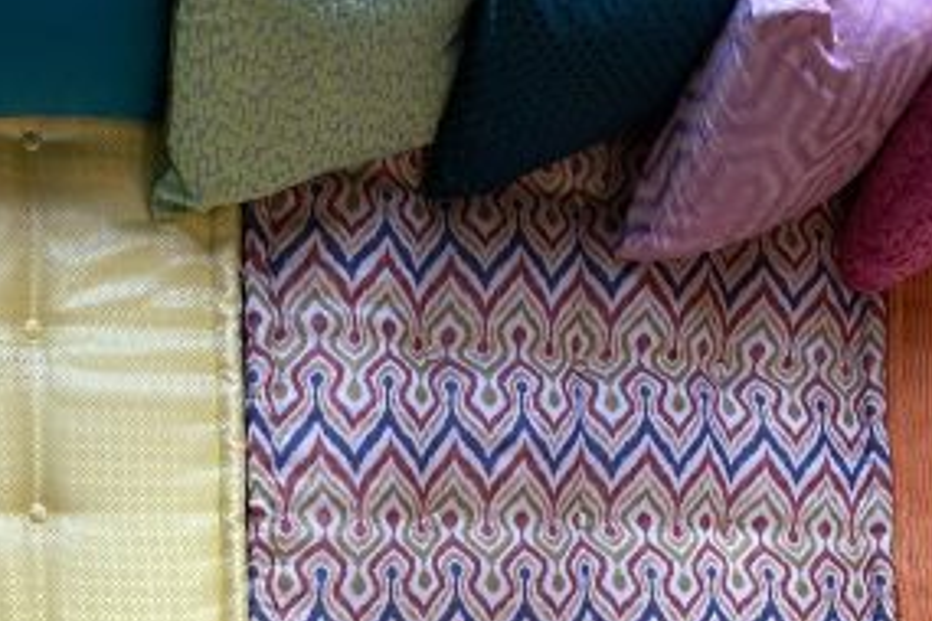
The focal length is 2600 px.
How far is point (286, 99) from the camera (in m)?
3.616
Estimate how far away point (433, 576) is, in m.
3.906
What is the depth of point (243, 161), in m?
3.677
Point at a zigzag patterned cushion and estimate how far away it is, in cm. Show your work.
Pixel: (554, 459)
Edges: (253, 387), (887, 531)
Span in the image = √((887 - 253)² + (531 - 387)²) = 650 px
Real span ≈ 99.5 cm
Depth = focal length × real span / span in the image = 2600 × 99.5 / 650 = 398.0 cm
